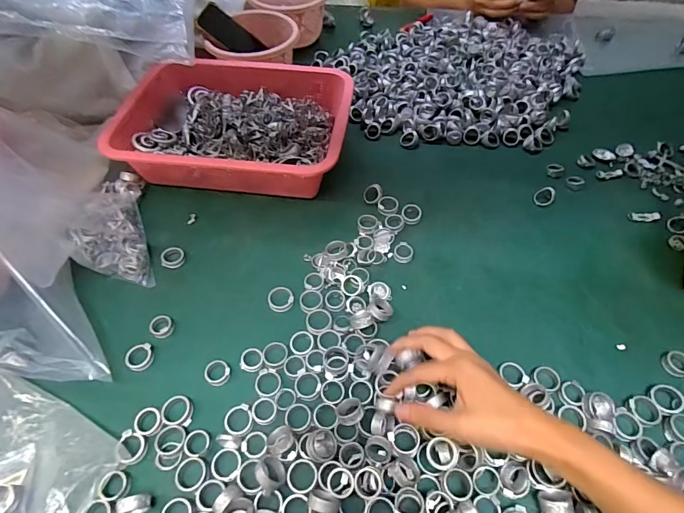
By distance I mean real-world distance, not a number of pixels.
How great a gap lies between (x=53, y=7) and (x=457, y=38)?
631 mm

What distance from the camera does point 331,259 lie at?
0.468 metres

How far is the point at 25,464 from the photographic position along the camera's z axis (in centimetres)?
34.8

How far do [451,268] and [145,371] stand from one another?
350 mm

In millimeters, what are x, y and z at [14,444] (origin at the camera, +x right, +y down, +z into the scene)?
(-296, 169, 356)

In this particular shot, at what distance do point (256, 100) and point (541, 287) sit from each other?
1.499 feet

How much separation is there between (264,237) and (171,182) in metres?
0.145

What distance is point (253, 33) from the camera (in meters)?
0.670

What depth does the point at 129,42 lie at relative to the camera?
0.504 meters

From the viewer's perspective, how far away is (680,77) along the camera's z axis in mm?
716

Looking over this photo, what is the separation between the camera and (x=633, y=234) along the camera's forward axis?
19.61 inches

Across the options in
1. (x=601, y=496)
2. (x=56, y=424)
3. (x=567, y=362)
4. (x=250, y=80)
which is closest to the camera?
(x=601, y=496)

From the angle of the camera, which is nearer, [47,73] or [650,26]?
[47,73]

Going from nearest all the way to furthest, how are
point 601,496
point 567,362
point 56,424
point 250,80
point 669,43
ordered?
point 601,496, point 56,424, point 567,362, point 250,80, point 669,43

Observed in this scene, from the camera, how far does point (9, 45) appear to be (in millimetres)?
551

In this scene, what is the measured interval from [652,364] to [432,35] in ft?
2.150

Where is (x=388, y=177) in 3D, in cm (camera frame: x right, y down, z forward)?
(6.7, -11.4, 57.2)

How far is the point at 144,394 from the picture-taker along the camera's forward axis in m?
0.379

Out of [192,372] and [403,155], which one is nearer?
[192,372]

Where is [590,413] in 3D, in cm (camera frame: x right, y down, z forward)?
(22.5, 14.2, 35.7)

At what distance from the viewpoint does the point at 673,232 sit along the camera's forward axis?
0.496 m

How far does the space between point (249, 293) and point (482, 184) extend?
0.353 metres

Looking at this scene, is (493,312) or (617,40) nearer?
(493,312)
